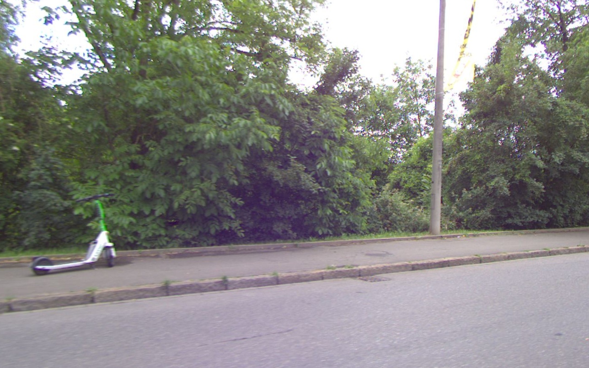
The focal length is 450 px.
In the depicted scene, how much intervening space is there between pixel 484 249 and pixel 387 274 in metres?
3.60

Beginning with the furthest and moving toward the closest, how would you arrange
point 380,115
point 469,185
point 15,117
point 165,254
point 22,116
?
1. point 380,115
2. point 469,185
3. point 22,116
4. point 15,117
5. point 165,254

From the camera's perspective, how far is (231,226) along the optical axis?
10023mm

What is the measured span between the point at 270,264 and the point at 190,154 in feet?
9.93

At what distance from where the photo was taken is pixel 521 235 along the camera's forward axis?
12.9 m

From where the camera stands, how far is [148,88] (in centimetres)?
859

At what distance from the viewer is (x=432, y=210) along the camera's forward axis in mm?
12906

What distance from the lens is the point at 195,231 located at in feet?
33.7

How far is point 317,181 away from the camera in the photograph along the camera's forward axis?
36.0ft

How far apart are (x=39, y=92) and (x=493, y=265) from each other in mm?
9633

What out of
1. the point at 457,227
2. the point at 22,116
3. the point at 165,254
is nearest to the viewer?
the point at 165,254

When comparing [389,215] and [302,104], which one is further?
[389,215]

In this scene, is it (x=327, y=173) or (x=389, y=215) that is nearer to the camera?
(x=327, y=173)

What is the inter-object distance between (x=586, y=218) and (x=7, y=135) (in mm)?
21154

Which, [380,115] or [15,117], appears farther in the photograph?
[380,115]

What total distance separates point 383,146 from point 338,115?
2.42 meters

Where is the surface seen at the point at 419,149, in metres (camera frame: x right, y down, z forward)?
(5.56, -1.48, 19.93)

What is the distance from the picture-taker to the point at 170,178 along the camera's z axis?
34.2 feet

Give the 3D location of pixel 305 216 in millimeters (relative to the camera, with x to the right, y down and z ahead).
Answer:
(281, 793, 11551)

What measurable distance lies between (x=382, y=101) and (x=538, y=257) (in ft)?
50.0

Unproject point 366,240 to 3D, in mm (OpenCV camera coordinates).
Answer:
(1768, 1346, 11007)

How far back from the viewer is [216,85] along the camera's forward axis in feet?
30.4

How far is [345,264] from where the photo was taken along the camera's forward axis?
805 centimetres
